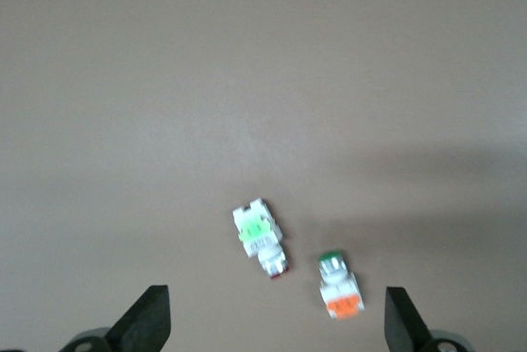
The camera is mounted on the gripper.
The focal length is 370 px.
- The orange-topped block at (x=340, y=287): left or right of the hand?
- Right.
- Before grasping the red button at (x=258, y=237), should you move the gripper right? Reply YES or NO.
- NO.
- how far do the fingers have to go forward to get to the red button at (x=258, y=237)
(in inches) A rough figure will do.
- 9 inches.
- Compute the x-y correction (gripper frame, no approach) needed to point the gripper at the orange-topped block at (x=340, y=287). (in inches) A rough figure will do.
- Right 2 inches, then down 3 inches.
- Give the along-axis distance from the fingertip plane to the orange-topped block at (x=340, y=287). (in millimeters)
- 212 millimeters.
